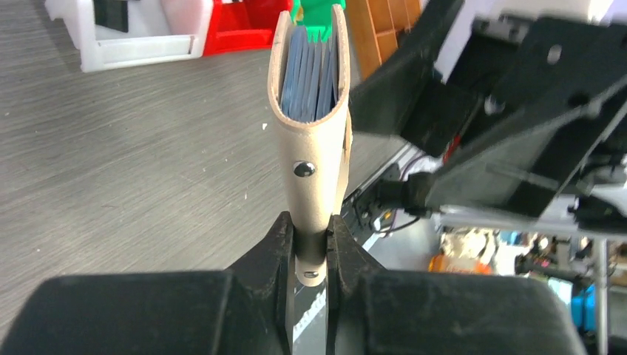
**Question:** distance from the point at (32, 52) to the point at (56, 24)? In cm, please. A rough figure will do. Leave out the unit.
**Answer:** 3

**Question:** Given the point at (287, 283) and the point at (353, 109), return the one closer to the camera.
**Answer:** point at (287, 283)

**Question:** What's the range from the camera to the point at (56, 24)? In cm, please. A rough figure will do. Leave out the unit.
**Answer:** 28

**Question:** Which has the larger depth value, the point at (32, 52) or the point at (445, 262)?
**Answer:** point at (445, 262)

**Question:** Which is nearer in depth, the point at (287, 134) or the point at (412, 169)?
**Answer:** point at (287, 134)

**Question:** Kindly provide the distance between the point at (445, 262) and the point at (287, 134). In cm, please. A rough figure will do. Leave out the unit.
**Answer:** 93

